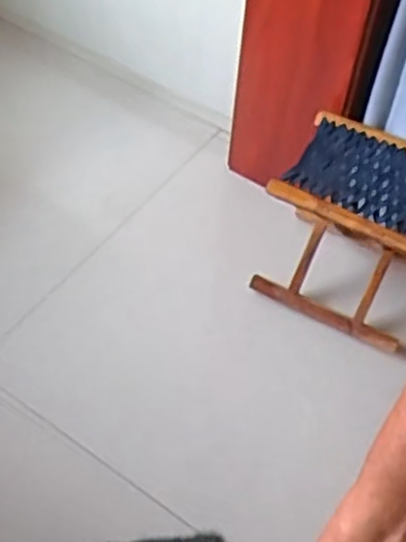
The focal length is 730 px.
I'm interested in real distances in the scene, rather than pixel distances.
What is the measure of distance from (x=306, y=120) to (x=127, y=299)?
0.553m

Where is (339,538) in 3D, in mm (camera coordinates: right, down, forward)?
(84, 166, 453)

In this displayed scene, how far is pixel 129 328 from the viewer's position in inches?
57.24

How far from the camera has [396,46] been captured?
1.295 m

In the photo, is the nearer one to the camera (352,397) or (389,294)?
(352,397)

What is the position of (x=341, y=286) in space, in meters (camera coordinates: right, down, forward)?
(0.293, 0.033, 1.550)

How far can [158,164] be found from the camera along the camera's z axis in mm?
2020

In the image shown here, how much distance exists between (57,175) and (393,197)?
1112 mm

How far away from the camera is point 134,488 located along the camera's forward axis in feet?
4.136

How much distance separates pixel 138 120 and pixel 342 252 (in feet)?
2.372

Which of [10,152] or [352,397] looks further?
[10,152]

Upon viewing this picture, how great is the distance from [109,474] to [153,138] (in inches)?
39.96

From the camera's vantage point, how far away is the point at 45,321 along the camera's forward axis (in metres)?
1.451

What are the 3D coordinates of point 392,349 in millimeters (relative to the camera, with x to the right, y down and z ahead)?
(373, 154, 1441)

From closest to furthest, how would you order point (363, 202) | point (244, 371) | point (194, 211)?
point (363, 202), point (244, 371), point (194, 211)

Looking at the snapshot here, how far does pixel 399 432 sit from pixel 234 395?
0.968 metres

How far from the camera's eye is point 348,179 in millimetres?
1312

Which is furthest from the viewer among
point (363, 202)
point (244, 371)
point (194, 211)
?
point (194, 211)

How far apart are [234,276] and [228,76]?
0.583 m

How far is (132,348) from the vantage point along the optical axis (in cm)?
142.9

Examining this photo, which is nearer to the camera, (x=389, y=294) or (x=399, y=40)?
(x=399, y=40)

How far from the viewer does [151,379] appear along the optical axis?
4.588ft

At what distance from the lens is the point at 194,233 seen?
5.289ft
